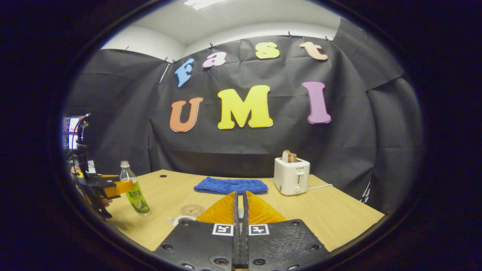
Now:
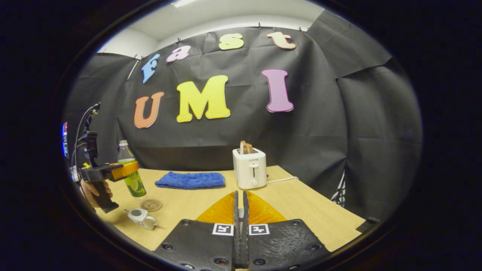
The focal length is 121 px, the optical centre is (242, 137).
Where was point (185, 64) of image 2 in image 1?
[224, 71]
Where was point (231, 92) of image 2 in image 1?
[273, 102]
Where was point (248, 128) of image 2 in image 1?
[290, 138]
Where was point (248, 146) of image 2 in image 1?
[293, 155]
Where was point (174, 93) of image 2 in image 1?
[214, 100]
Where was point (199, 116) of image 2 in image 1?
[241, 124]
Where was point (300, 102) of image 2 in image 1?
[336, 114]
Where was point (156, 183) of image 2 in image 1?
[195, 187]
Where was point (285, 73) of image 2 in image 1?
[323, 85]
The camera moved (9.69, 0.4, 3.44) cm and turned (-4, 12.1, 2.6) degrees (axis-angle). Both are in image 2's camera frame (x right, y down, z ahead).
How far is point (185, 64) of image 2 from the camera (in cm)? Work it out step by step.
In image 1: (224, 71)
Lens distortion: too large to triangulate
Estimated depth ≈ 68.7 cm
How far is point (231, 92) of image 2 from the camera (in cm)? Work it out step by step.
In image 1: (273, 102)
Lens distortion: too large to triangulate
Estimated depth ≈ 66.4 cm
